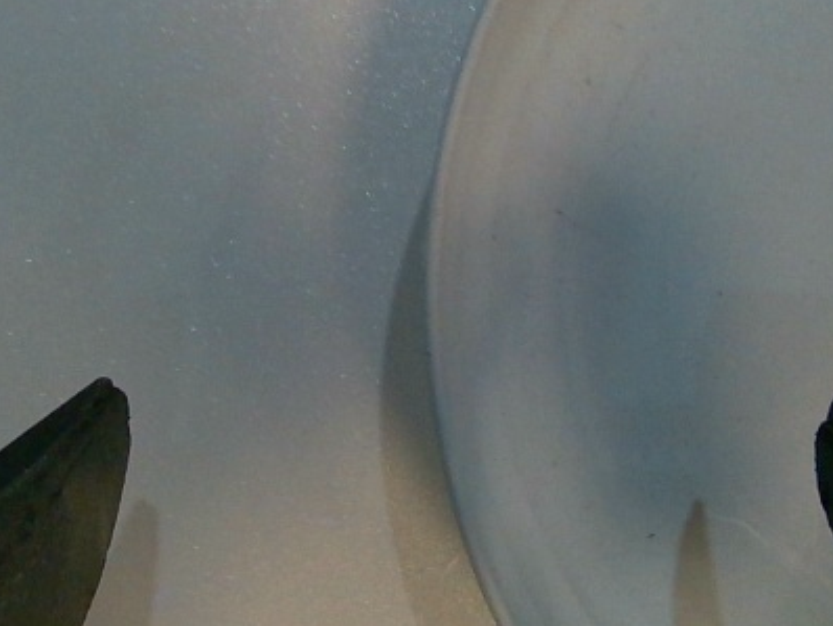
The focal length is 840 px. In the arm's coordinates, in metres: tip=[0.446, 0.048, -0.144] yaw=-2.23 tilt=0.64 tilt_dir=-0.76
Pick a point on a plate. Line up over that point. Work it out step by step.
Plate: pixel (750, 185)
Where the gripper would land: (433, 399)
Gap right in the image ~ 0.048 m
Gap up in the image ~ 0.034 m
Image right, in the arm's axes = (cos(yaw), sin(yaw)) = (cos(-2.23), sin(-2.23)) = (-0.612, -0.790)
Image up, in the arm's axes = (-sin(yaw), cos(yaw)) = (0.790, -0.612)
Move = gap right * image right + gap up * image up = 0.048 * (-0.612, -0.790) + 0.034 * (0.790, -0.612) = (-0.003, -0.059) m
New position = tip + move = (0.446, 0.048) + (-0.003, -0.059) = (0.443, -0.011) m
Distance to move = sqrt((-0.003)**2 + (-0.059)**2) = 0.059 m
Already lined up (within 0.02 m)? 0.059 >= 0.02, so no
